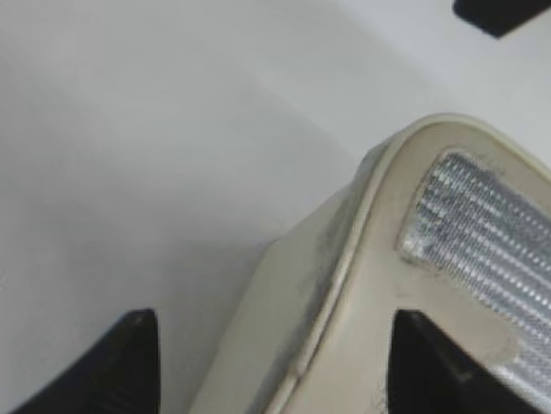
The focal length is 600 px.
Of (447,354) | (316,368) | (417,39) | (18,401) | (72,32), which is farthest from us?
(417,39)

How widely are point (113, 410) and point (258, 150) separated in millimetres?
266

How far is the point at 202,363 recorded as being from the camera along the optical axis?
1.008 ft

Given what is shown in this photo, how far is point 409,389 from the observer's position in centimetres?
10.7

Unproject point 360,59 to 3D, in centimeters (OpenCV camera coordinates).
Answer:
(5.5, -9.5, 38.4)

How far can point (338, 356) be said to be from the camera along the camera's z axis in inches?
7.01

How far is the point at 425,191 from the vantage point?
0.20 metres

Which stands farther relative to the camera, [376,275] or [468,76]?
[468,76]

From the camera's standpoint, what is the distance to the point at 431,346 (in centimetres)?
10.1

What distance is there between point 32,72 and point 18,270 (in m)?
0.11

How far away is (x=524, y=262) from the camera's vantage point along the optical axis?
21.0 cm

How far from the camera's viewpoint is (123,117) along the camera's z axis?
0.33 m

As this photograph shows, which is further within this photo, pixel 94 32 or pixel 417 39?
pixel 417 39

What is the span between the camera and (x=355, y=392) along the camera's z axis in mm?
180

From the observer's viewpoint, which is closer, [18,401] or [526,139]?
[18,401]

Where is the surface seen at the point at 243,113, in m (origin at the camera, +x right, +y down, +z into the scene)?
(-0.019, -0.055, 0.351)

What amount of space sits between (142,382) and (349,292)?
90 millimetres

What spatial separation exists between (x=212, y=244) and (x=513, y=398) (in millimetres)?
248

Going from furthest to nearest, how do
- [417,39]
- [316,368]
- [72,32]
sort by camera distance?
[417,39] > [72,32] > [316,368]

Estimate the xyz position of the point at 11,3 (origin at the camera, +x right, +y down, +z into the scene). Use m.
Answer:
(-0.147, -0.113, 0.329)

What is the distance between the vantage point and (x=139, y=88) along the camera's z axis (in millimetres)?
337

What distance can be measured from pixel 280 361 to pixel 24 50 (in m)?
0.24
